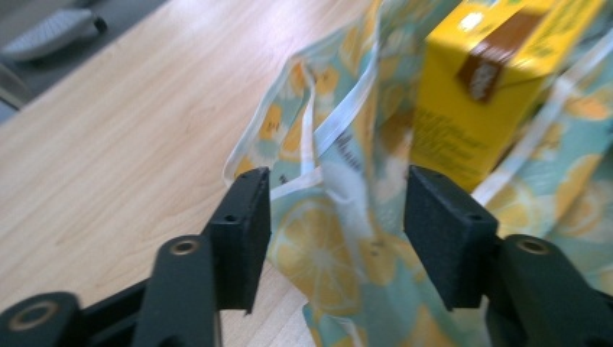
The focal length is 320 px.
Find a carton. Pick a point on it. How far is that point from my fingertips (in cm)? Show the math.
Where the fingertips would meet: pixel (333, 194), depth ≈ 11.4 cm
Carton: pixel (499, 46), depth ≈ 10.4 cm
Forward = object depth - fingertip depth = 10.4 - 11.4 = -1.0 cm
Right of the fingertips ≈ 5.5 cm
Down from the fingertips ≈ -5.0 cm
Straight-line distance = √(forward² + right² + down²) = √((-1.0)² + 5.5² + (-5.0)²) = 7.5 cm
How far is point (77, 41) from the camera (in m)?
1.48
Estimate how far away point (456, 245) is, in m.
0.07
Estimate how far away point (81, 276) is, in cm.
21.5
